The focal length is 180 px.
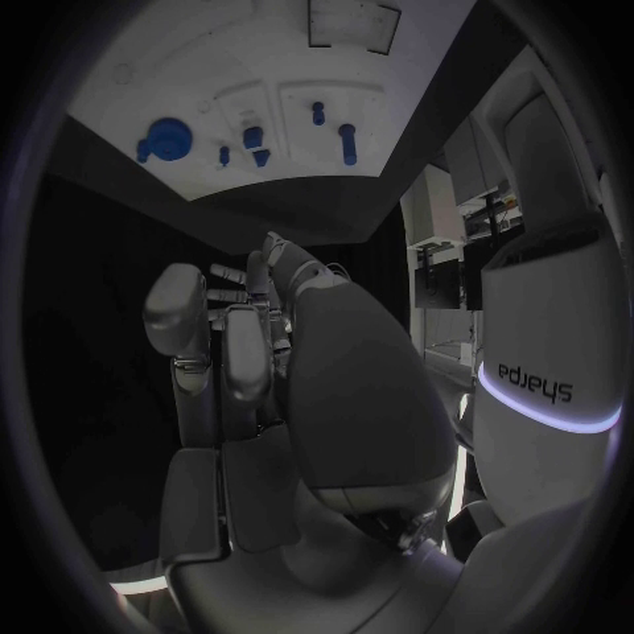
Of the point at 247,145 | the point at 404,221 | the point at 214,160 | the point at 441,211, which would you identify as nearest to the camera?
the point at 247,145

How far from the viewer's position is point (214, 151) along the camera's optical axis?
0.622ft

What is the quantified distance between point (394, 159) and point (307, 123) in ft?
0.538

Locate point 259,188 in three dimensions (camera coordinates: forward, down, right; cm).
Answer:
(30.8, -20.3, -10.5)

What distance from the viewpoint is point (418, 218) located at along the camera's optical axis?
1309 millimetres

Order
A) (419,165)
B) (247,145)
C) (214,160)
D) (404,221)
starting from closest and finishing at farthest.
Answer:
(247,145) → (214,160) → (419,165) → (404,221)

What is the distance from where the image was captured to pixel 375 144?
20.9cm

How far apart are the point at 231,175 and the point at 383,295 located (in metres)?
1.429

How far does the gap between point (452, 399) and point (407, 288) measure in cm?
126.2

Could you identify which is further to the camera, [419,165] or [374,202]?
[374,202]

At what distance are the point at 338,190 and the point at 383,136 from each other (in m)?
0.160

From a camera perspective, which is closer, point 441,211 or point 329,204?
point 329,204

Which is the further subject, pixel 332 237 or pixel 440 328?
pixel 440 328

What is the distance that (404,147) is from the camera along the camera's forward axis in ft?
0.689

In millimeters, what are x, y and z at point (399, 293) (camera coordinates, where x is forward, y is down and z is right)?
(1461, -163, 767)

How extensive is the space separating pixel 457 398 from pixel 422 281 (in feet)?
5.146

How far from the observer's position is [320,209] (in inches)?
16.85

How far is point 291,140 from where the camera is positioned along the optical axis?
0.198 m

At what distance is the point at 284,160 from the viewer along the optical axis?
0.238 meters

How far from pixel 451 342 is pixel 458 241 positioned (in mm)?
2550

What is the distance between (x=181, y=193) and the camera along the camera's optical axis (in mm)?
256

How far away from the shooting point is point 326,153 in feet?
0.755

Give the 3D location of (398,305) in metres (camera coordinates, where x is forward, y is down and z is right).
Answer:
(1.480, -0.080, 0.761)
